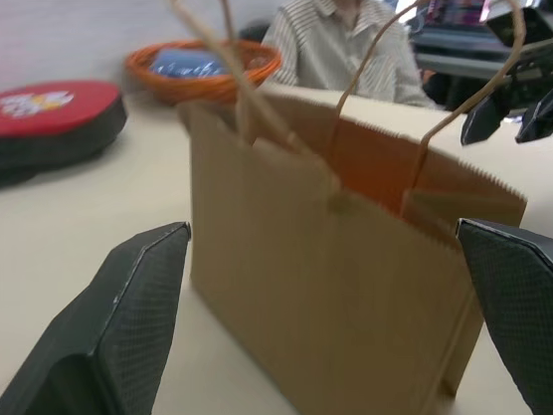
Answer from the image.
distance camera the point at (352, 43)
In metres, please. 0.941 meters.
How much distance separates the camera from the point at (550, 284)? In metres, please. 0.066 meters.
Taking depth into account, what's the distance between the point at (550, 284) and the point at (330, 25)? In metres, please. 0.966 meters.
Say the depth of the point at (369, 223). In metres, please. 0.146 meters.
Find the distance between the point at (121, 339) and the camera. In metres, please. 0.062 meters.
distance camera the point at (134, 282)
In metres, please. 0.068 meters.
